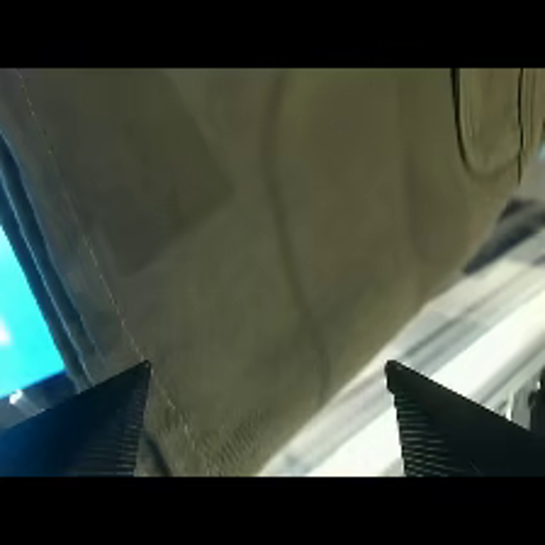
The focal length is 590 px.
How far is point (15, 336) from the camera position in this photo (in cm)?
20.3
